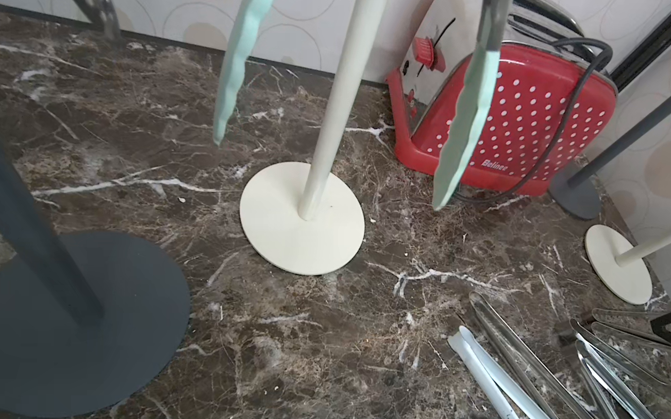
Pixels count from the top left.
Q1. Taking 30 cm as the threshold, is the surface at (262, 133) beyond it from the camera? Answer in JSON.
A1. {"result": true}

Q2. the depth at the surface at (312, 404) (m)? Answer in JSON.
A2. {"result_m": 0.296}

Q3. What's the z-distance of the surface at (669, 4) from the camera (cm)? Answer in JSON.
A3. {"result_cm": 57.1}

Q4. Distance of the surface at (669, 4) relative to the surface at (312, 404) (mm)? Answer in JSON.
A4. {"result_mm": 837}

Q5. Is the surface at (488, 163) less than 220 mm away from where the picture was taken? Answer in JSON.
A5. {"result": false}

